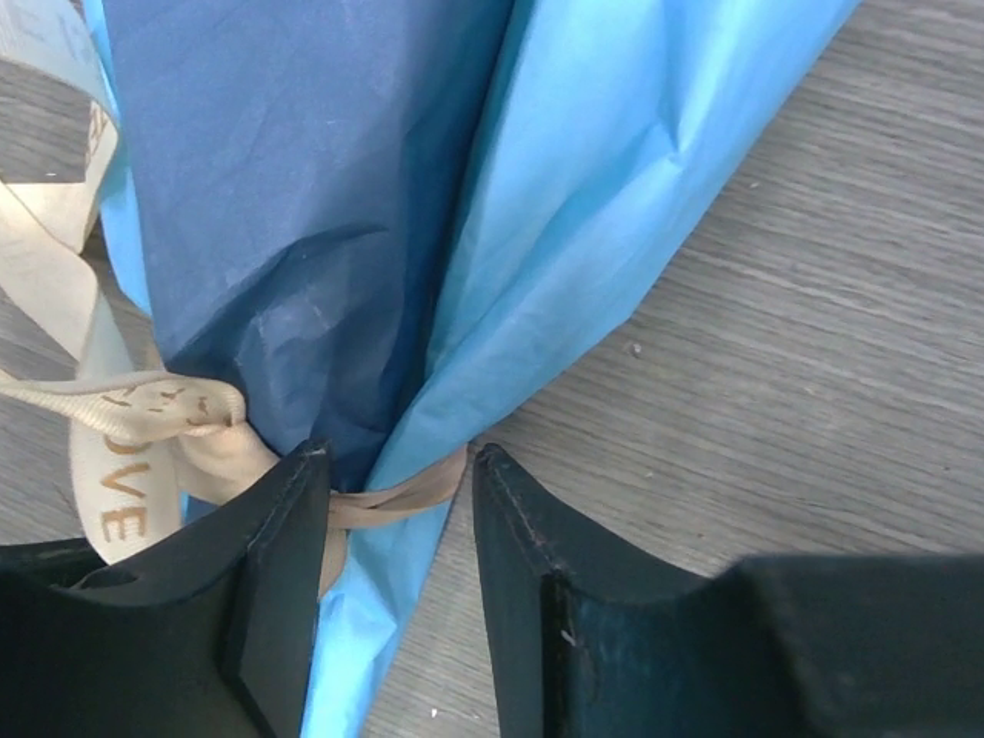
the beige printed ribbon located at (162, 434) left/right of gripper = left
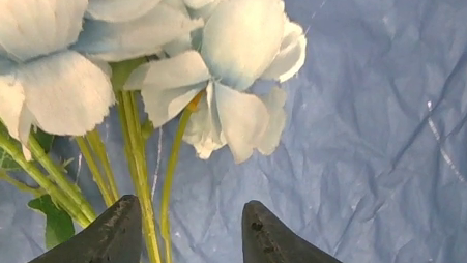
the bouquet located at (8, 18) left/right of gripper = left
